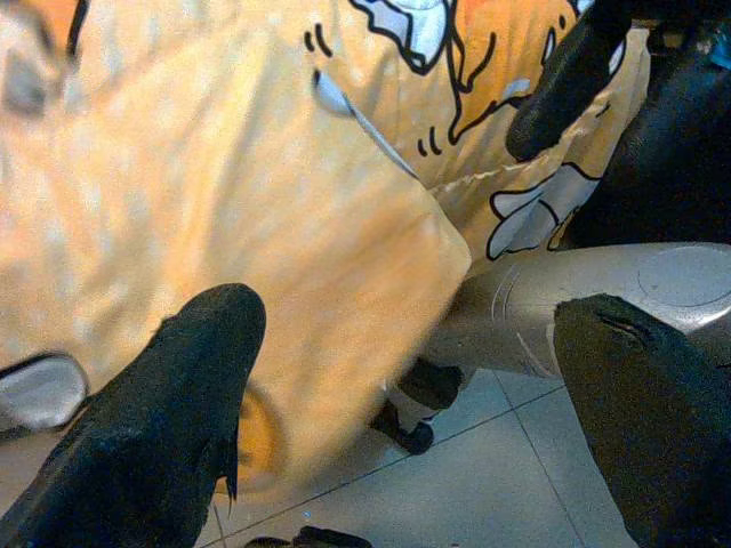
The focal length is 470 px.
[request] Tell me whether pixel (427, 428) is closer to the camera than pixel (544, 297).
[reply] No.
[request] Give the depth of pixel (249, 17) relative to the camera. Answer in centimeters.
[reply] 31.2 cm.
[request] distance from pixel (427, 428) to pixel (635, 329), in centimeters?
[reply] 78.1 cm.
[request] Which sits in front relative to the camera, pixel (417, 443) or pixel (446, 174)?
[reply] Pixel (446, 174).
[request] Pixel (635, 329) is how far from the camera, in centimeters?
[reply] 8.3 cm.
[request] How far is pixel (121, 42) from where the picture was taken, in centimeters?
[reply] 26.8 cm.
